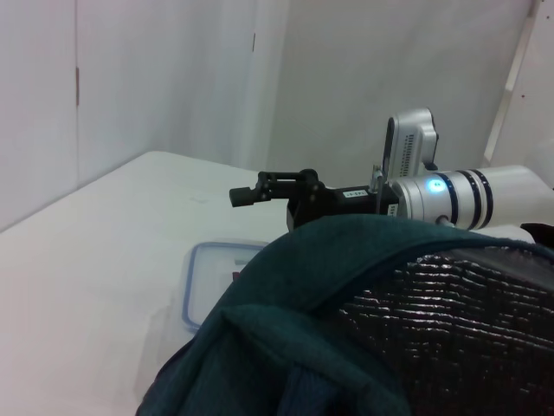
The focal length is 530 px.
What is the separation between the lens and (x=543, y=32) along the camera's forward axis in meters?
1.466

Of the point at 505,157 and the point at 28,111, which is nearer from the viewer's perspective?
the point at 28,111

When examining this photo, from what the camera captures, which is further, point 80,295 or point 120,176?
point 120,176

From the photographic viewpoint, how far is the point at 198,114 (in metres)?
0.973

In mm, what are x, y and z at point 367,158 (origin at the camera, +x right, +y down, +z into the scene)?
(290, -158, 1591)

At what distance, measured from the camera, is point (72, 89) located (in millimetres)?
572

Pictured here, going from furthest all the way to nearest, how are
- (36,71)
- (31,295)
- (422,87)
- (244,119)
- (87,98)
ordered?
(422,87) → (244,119) → (87,98) → (36,71) → (31,295)

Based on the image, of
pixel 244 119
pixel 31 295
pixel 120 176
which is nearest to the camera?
pixel 31 295

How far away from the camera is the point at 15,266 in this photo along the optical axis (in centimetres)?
47.3

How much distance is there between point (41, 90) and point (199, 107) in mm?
463

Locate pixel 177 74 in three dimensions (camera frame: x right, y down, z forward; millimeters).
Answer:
(-147, -214, 836)

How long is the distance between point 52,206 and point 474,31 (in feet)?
4.031

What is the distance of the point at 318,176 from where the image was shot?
5.403ft

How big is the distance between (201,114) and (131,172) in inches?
11.91

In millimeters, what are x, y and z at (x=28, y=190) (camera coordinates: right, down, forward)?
(-247, -21, 541)

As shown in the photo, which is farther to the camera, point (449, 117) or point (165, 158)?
point (449, 117)

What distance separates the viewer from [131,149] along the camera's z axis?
2.441 ft

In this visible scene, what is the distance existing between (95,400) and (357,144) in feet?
4.348

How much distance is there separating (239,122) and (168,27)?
19.74 inches

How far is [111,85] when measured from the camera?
2.125 feet

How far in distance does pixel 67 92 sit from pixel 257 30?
0.737m

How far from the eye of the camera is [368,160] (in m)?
1.592

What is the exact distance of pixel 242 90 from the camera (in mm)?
1215
